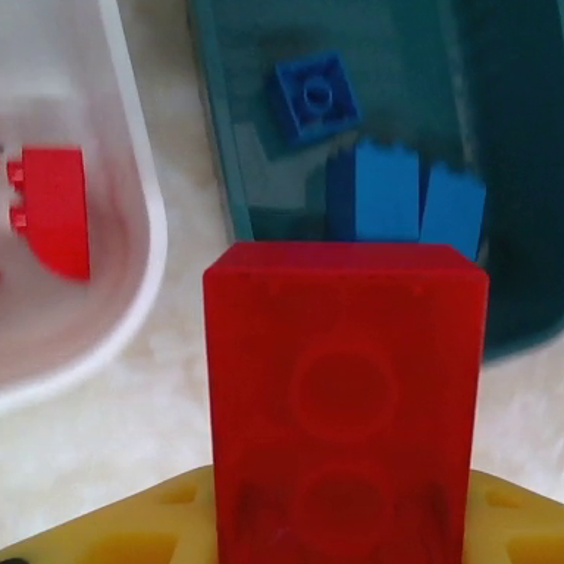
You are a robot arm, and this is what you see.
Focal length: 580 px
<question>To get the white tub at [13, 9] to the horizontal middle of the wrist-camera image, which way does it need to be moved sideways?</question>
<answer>Right</answer>
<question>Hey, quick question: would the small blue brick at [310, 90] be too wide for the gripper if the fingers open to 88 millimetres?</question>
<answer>No</answer>
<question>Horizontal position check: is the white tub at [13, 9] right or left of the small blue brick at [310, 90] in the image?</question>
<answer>Left</answer>
